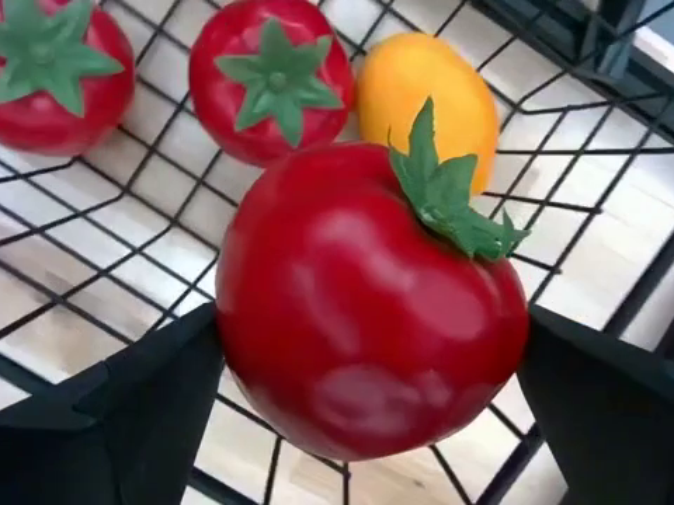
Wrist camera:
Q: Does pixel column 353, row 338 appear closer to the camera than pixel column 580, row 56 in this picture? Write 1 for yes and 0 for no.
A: 1
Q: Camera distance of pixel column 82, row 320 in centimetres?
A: 23.5
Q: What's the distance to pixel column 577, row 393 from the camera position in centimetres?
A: 8.7
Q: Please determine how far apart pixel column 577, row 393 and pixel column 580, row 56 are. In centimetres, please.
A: 19.4
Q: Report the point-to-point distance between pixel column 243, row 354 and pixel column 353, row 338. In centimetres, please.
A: 2.3
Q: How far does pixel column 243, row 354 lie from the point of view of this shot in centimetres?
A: 8.8
